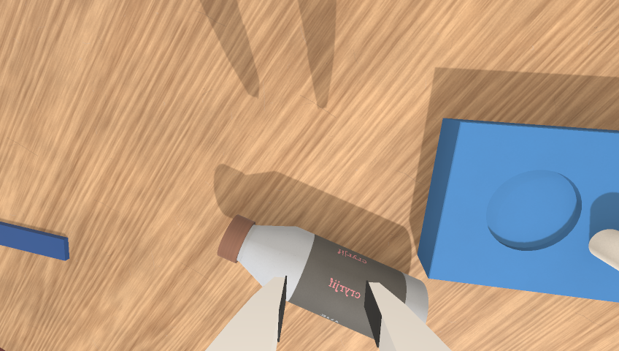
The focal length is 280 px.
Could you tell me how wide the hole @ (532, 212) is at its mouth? 2 in
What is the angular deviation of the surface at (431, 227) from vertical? 0°
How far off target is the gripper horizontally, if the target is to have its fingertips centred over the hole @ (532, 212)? 5 in
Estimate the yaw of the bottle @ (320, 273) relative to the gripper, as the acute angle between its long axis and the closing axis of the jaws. 19°
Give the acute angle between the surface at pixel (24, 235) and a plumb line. 89°
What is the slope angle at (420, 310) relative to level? 45°
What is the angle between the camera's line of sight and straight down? 17°
